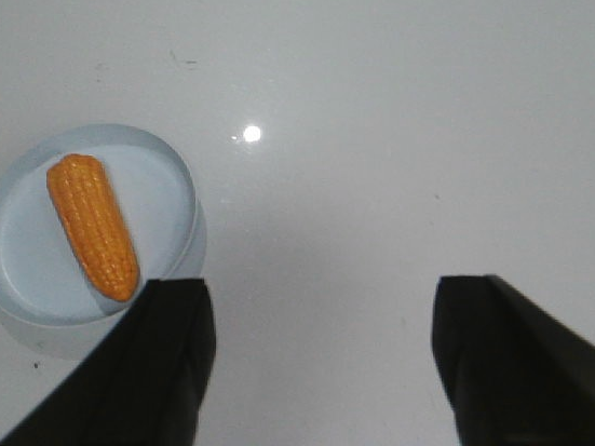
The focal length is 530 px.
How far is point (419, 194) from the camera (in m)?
0.47
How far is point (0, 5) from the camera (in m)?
0.57
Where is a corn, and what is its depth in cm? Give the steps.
Location: (81, 192)
Edges: (66, 155), (126, 300)
Size in the image = sqrt((126 - 66)**2 + (300 - 155)**2) = 157 px
Actual size ~ 13.0 cm
Depth = focal length * actual size / size in the image = 530 * 13.0 / 157 = 43.9 cm
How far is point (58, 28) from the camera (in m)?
0.56
